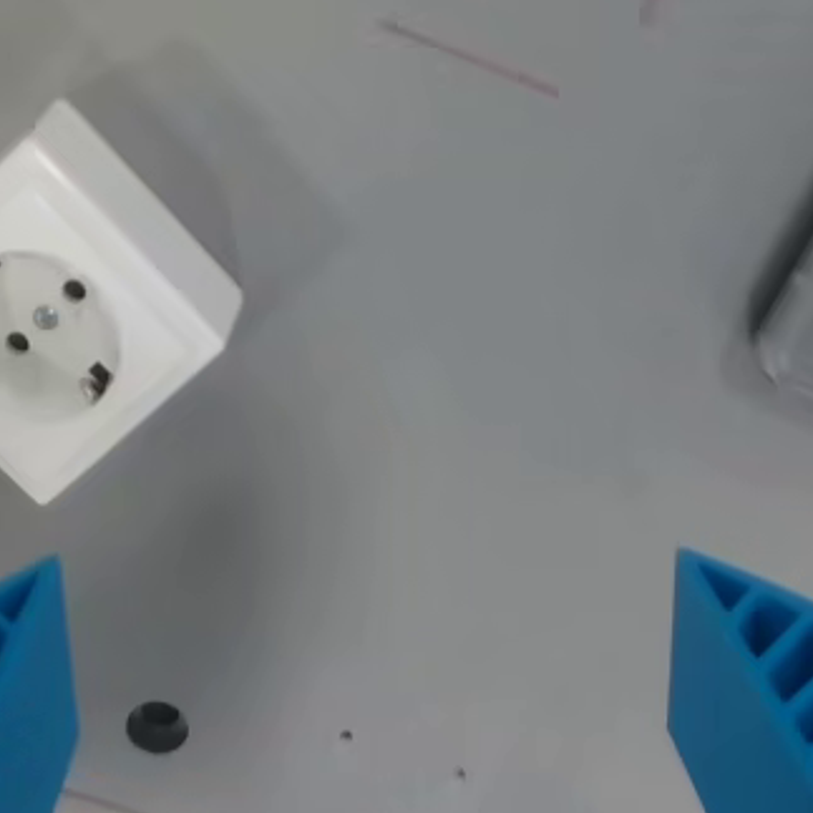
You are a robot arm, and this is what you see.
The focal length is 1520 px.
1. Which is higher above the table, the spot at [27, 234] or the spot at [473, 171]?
The spot at [27, 234]
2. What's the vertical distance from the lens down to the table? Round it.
38 cm
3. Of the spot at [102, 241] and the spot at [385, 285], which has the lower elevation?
The spot at [385, 285]
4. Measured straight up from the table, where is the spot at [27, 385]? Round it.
4 cm
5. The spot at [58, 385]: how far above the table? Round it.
4 cm
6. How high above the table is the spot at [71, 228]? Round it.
5 cm
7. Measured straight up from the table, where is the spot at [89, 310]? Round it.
3 cm
